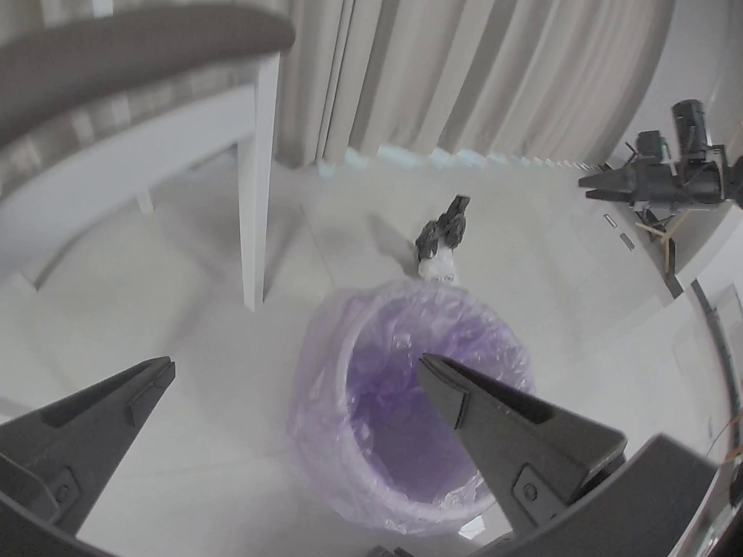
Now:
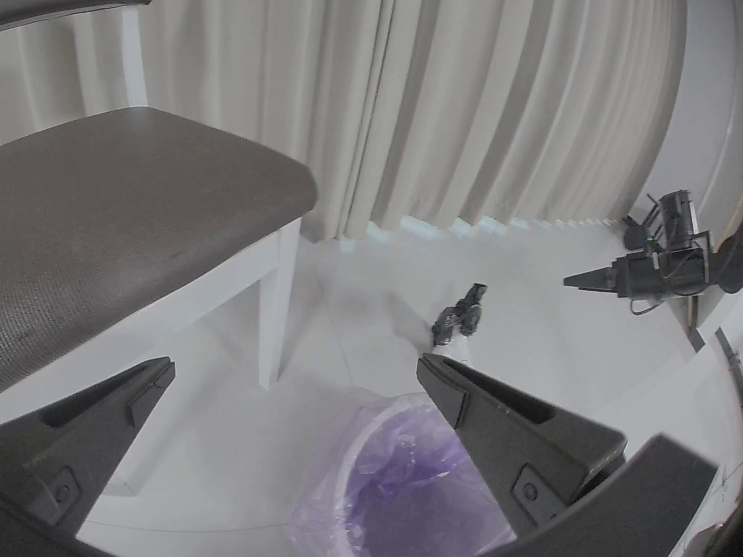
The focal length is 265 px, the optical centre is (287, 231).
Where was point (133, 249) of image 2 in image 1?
[101, 44]
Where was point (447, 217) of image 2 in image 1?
[426, 145]
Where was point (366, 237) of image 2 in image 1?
[345, 163]
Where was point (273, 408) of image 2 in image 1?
[261, 327]
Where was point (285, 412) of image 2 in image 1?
[274, 330]
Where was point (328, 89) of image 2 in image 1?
[302, 6]
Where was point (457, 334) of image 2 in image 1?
[441, 247]
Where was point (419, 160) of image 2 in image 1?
[397, 82]
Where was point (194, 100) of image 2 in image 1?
hidden
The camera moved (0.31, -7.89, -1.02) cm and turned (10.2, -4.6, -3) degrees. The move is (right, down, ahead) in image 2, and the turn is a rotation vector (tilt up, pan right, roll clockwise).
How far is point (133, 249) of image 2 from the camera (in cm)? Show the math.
Match in image 1: (101, 44)
Lens distortion: too large to triangulate
Estimated depth ~ 11.7 cm
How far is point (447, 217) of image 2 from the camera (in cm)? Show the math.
Match in image 1: (426, 145)
Lens distortion: too large to triangulate
Estimated depth ~ 87.6 cm
